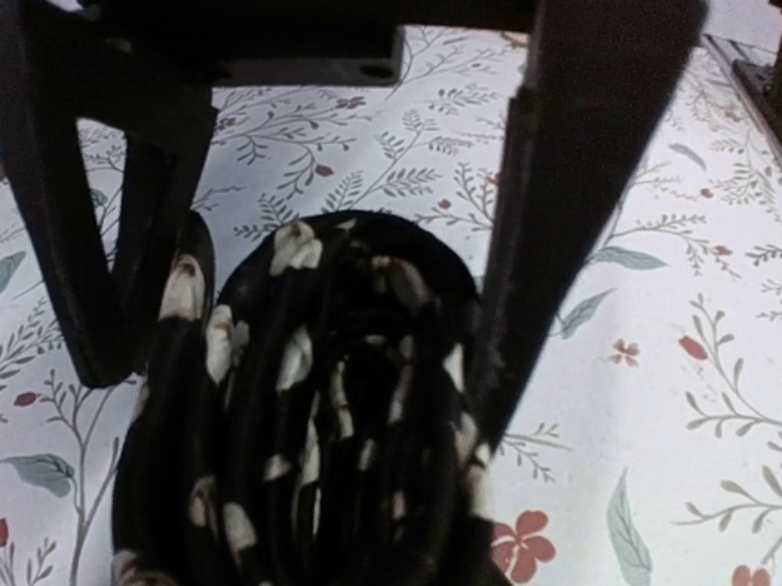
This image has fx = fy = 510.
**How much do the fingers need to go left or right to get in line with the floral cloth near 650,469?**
8.3 cm to the right

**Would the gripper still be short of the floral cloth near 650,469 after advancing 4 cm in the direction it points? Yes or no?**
No

